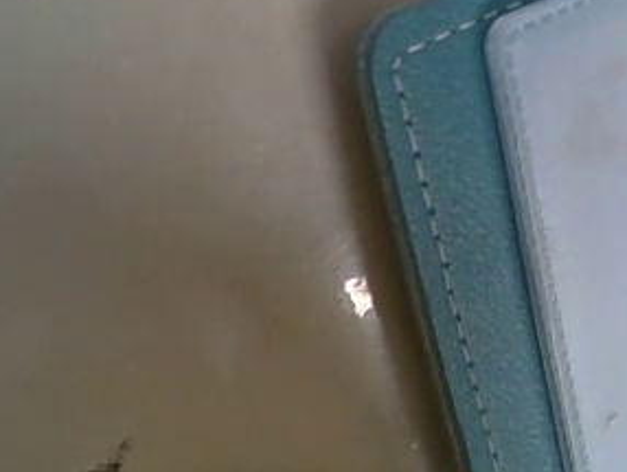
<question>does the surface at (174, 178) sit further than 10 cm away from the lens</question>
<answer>No</answer>
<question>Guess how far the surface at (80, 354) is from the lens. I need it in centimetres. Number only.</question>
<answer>7.7</answer>
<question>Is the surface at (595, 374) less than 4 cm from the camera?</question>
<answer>No</answer>
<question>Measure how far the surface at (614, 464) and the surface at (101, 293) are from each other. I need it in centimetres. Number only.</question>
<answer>6.1</answer>
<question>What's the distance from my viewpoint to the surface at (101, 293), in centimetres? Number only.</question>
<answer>7.6</answer>
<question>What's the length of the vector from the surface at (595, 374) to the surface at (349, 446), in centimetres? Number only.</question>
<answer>2.8</answer>
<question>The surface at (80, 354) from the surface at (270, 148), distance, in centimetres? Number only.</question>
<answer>2.4</answer>
